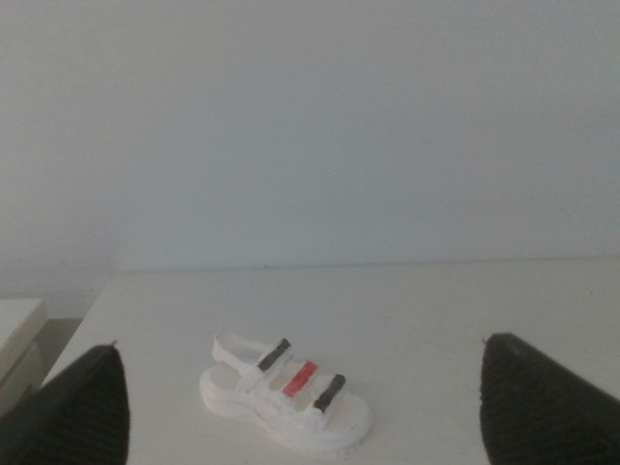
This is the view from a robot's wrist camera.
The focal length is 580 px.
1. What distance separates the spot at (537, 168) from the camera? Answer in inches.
25.1
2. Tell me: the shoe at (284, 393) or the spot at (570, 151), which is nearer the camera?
shoe at (284, 393)
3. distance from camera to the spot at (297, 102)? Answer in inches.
23.7
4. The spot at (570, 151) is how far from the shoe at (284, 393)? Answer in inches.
16.9
